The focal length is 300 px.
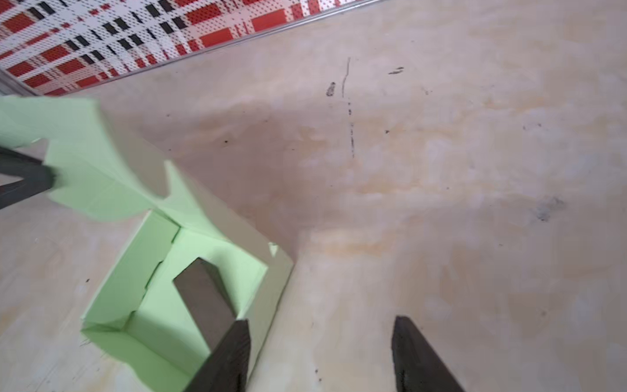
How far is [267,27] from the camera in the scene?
0.504 metres

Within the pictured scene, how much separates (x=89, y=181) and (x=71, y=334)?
17.2cm

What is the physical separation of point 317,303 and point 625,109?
0.267 metres

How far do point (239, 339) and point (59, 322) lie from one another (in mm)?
352

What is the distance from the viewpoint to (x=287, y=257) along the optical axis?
0.791 feet

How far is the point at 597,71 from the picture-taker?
0.233 metres

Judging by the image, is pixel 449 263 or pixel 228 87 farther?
pixel 228 87

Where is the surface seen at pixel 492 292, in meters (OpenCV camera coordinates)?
(0.115, 0.057, 0.194)

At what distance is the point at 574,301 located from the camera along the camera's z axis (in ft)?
0.581

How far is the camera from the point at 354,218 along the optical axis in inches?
9.95

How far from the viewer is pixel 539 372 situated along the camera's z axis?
0.170 meters

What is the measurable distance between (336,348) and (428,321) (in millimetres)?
65

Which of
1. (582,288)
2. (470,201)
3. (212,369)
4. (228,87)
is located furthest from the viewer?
(228,87)

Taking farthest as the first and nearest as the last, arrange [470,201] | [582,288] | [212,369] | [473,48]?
[473,48] > [470,201] > [582,288] > [212,369]

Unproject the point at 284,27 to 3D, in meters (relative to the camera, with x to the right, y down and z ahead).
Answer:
(-0.046, -0.259, 0.466)

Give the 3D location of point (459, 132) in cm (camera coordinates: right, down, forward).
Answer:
(12.8, -5.3, 25.4)

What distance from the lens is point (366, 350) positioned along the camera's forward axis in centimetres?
20.7

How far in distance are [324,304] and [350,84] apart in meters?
0.224

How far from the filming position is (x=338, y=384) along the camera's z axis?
0.204 metres

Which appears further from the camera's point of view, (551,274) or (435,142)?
(435,142)

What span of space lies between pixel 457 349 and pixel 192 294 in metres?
0.208

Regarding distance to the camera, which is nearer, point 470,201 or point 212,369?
point 212,369

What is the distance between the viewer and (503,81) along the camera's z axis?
0.853 ft
